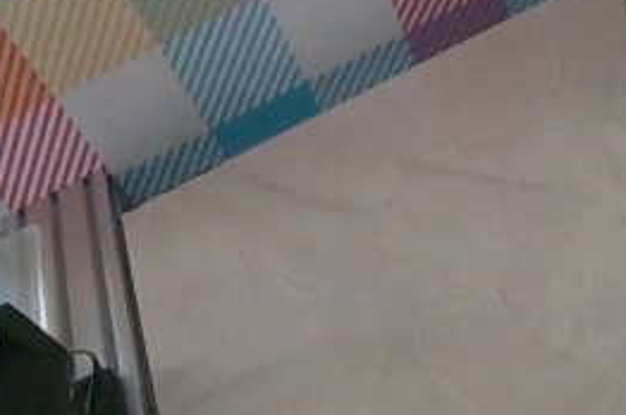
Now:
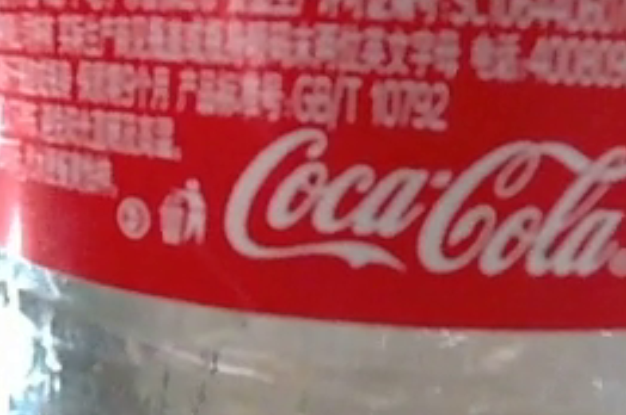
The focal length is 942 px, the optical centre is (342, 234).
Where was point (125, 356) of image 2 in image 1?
out of view
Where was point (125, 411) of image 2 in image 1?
out of view
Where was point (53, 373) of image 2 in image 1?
out of view
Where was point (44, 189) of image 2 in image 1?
out of view
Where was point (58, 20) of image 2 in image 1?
out of view
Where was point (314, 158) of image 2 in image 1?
out of view
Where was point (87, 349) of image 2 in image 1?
out of view
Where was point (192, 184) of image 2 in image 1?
out of view
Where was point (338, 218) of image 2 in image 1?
out of view
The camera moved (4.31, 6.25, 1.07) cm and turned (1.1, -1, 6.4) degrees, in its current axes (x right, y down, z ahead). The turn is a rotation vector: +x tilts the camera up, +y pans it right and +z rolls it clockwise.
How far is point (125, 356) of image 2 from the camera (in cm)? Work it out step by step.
In image 1: out of view, so can't triangulate
Depth by eye ≈ 6.0 cm
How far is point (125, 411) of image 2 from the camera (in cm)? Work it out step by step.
In image 1: out of view, so can't triangulate
Depth by eye ≈ 6.1 cm
